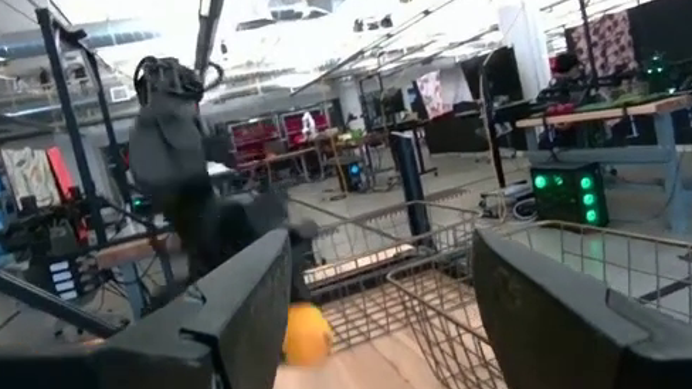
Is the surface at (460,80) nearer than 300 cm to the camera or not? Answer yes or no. No
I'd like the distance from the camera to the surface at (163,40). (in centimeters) 545.6 cm
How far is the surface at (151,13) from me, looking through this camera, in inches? 211.0 in
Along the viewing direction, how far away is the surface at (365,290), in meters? 0.794 m
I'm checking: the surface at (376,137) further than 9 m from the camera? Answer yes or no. No
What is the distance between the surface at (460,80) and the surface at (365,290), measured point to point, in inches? 211.4 in
